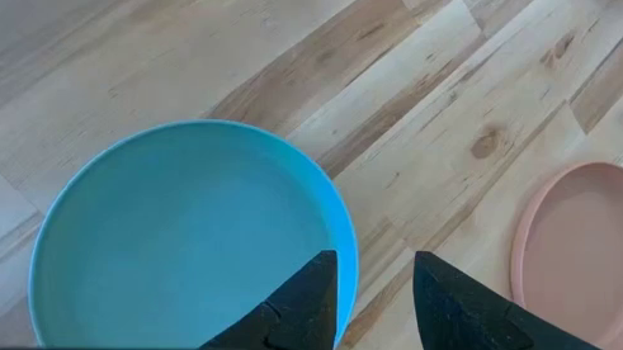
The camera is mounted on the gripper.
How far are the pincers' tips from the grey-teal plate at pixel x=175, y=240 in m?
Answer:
0.185 m
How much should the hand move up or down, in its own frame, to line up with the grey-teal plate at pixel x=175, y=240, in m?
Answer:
0.056 m down
